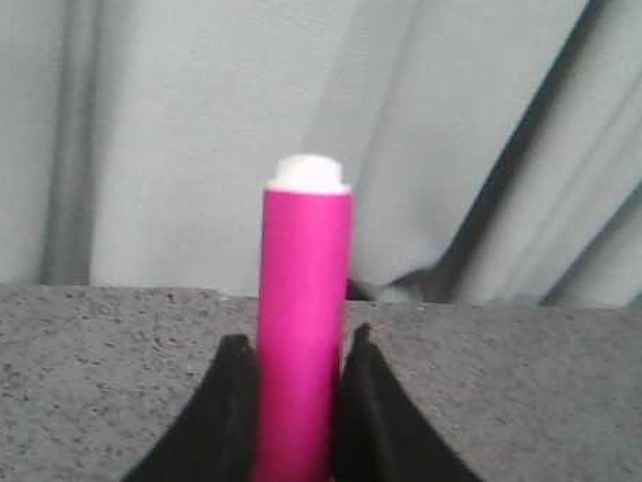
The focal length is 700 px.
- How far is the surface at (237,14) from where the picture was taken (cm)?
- 25.6cm.
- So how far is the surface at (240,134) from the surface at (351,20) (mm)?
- 66mm.
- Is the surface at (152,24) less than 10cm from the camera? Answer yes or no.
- No.
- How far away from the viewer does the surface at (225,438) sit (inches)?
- 3.3in.
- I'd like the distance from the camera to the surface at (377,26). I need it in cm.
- 27.5cm.
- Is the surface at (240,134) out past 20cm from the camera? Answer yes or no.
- Yes.
